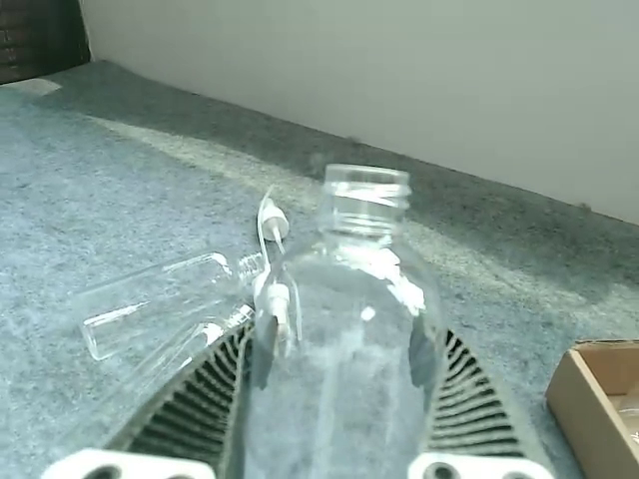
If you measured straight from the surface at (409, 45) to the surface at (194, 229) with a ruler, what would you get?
Approx. 10.5 inches.
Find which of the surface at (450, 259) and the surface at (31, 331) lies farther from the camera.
The surface at (450, 259).
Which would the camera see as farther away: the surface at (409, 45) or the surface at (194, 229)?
The surface at (409, 45).
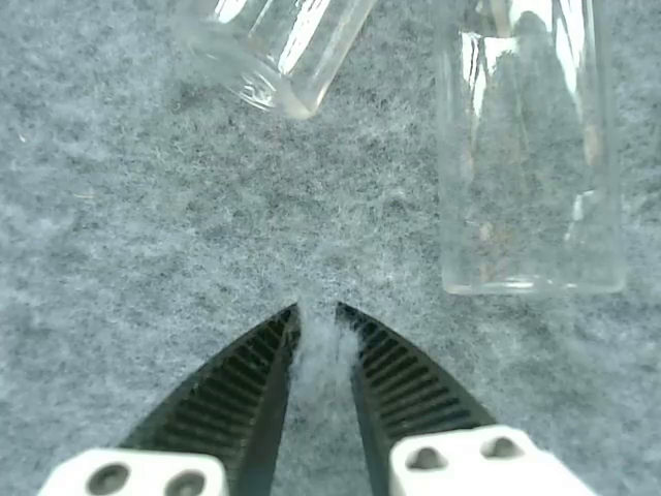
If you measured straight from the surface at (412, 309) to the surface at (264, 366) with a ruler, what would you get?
Approx. 1.9 inches.
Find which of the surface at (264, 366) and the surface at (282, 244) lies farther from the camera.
The surface at (282, 244).
